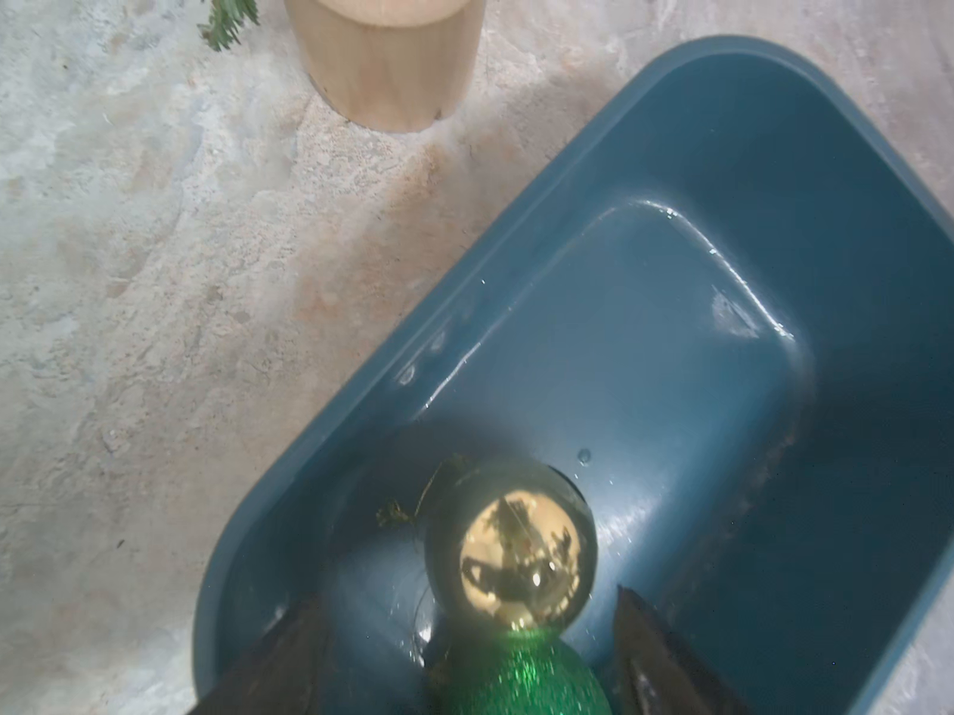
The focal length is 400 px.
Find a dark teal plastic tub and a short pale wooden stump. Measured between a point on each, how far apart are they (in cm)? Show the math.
Dark teal plastic tub: at (848, 186), depth ≈ 14.4 cm
Short pale wooden stump: at (389, 62), depth ≈ 13.4 cm
Offset in the image plane ≈ 16.7 cm
Depth offset = 14.4 - 13.4 = 1.0 cm
Total distance = √(offset in the image plane² + depth offset²) = √(16.7² + 1.0²) = 16.7 cm
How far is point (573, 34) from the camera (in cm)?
18.2
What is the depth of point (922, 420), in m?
0.149
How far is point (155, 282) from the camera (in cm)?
15.2
